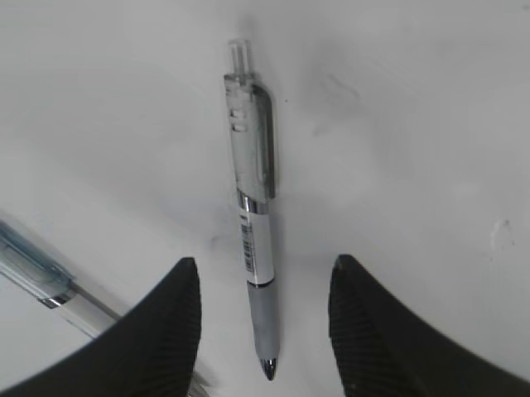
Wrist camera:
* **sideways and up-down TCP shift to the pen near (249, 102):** left: 0.3 centimetres, then up: 4.1 centimetres
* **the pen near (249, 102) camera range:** 13.9 centimetres
